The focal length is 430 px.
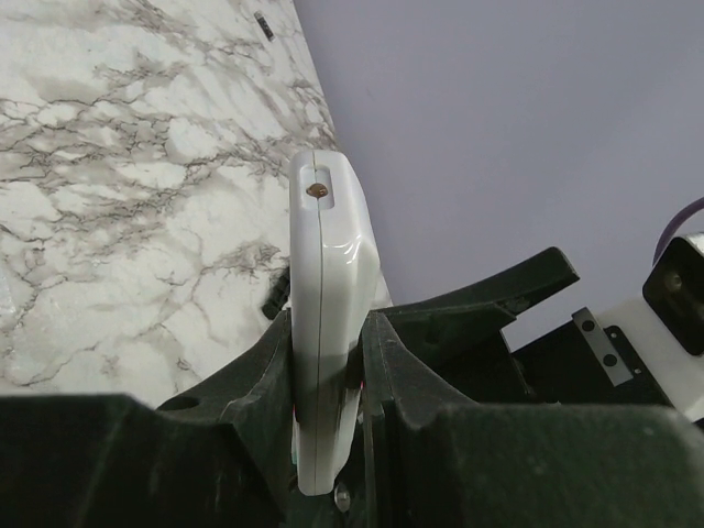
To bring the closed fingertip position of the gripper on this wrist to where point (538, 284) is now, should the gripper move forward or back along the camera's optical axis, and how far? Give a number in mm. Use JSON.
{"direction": "forward", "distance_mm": 65}

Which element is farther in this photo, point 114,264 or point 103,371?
point 114,264

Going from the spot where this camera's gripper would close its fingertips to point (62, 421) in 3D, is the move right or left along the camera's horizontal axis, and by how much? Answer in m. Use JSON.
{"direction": "left", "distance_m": 0.016}

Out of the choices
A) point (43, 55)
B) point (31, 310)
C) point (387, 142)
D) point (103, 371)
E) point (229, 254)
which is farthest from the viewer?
point (387, 142)

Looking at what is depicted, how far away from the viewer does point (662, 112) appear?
24.10 inches

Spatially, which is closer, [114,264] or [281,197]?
[114,264]

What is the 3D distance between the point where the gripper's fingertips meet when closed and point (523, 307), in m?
0.12

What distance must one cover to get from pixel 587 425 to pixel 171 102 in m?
0.48

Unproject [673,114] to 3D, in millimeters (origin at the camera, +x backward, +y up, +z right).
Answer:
(-608, 220, 455)

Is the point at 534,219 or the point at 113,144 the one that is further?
the point at 534,219

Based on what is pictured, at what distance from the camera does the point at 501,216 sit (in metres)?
0.72

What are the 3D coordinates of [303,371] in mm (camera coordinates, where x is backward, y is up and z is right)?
(-108, -26, -13)

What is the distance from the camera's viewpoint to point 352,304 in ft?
0.31

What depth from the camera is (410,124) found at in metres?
0.77

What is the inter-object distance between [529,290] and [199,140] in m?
0.37

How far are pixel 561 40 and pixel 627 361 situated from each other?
63.3 centimetres

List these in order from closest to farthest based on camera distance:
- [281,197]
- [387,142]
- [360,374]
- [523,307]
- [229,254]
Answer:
[360,374]
[523,307]
[229,254]
[281,197]
[387,142]

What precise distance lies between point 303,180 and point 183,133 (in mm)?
385

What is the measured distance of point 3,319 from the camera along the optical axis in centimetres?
24.7

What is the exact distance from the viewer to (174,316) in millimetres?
354

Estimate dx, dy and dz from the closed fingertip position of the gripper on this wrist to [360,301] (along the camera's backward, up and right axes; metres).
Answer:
(0.052, 0.011, 0.008)

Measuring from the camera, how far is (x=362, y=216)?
94mm

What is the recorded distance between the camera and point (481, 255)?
74.2 centimetres

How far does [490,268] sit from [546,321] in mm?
125

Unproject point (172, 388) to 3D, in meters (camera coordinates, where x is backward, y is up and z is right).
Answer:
(-0.332, -0.093, -0.142)

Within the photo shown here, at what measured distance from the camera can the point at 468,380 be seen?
0.766ft

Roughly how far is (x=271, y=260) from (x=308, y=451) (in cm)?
37.5
